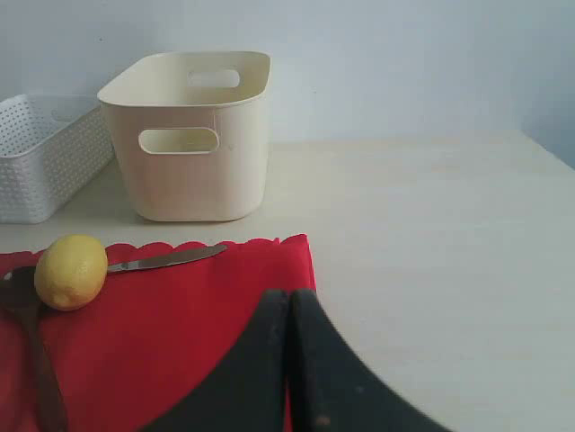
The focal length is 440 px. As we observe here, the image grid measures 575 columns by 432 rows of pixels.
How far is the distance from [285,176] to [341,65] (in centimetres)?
19.1

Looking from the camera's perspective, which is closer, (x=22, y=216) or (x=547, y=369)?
(x=547, y=369)

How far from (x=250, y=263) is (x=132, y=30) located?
1.301ft

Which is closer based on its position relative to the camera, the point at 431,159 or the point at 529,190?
the point at 529,190

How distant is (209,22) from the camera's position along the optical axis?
0.619 metres

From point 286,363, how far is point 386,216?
428mm

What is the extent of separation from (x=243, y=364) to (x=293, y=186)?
0.501 m

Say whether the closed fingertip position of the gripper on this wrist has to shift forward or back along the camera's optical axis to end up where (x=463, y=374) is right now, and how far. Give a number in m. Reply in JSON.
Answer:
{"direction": "forward", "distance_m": 0.206}

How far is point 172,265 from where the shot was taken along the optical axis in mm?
434

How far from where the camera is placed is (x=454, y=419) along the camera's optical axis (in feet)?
0.974

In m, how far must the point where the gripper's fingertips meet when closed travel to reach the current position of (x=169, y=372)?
0.243

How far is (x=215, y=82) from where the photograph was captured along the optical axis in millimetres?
657

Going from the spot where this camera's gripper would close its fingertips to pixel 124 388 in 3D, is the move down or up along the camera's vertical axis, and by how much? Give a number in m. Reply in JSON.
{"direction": "down", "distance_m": 0.101}

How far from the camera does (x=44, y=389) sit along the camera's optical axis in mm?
315

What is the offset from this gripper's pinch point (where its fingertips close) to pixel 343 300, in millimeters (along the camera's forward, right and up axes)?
(275, 50, -57)

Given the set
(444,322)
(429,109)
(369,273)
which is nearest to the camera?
(444,322)

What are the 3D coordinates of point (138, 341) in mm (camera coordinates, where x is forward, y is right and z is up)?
(353, -116, -113)

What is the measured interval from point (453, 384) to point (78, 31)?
2.047 feet

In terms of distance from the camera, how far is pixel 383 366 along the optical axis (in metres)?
0.334

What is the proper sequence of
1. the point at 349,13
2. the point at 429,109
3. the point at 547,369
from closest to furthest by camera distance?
the point at 547,369 < the point at 349,13 < the point at 429,109

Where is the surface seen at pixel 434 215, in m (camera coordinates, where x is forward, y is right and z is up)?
(0.511, 0.171, -0.020)

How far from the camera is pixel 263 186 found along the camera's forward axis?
0.536 meters

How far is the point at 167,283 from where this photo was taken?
1.352ft

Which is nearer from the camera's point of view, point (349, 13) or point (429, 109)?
point (349, 13)

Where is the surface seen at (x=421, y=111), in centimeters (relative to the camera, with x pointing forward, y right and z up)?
(69.1, 21.1, 13.5)

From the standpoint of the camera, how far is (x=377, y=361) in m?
0.338

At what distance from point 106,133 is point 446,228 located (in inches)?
18.78
